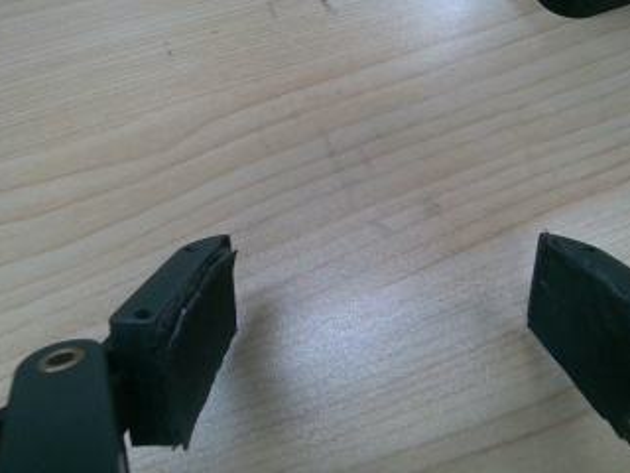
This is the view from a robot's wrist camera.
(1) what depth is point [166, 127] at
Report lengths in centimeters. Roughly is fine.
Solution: ~15 centimeters
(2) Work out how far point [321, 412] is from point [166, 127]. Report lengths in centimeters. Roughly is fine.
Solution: ~11 centimeters
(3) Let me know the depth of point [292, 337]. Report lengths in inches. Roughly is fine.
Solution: ~4 inches
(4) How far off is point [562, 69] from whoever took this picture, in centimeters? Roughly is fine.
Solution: ~14 centimeters
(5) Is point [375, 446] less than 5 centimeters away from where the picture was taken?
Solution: no
